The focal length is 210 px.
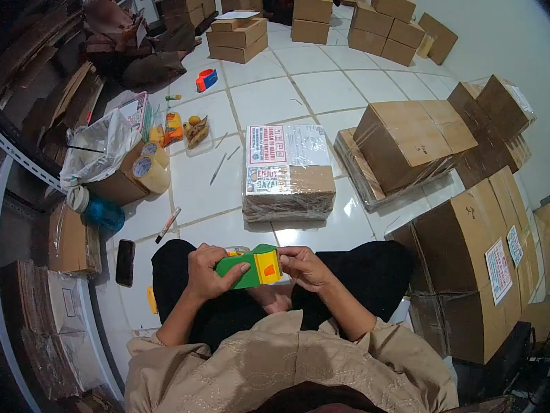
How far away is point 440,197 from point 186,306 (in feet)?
3.062

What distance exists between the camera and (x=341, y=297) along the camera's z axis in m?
0.361

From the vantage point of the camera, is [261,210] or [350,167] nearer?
[261,210]

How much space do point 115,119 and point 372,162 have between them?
32.44 inches

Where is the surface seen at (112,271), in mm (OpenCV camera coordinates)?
(-606, 239, 587)

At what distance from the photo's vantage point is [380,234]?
643 mm

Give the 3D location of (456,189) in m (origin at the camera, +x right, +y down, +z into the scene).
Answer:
(0.822, -0.078, 0.697)

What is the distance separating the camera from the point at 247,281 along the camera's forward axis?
0.340m

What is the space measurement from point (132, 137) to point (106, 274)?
51.7 cm

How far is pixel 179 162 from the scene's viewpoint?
73.7 centimetres

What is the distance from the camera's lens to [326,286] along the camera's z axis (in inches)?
14.38

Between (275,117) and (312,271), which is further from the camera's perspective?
(275,117)

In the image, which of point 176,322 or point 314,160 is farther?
point 314,160

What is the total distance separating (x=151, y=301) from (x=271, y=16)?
6.471ft

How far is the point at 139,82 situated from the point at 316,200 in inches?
46.02

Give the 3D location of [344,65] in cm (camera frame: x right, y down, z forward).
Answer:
(39.6, -82.0, 98.6)

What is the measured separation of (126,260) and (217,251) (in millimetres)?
510

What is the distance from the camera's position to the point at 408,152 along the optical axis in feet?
1.504

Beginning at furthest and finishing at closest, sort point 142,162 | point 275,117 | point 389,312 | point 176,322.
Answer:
point 275,117, point 142,162, point 389,312, point 176,322

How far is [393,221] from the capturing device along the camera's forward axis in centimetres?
66.3

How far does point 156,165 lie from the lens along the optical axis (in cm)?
61.6

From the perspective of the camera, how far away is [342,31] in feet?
3.966

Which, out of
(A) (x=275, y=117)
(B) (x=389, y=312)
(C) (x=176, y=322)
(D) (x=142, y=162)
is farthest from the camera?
(A) (x=275, y=117)
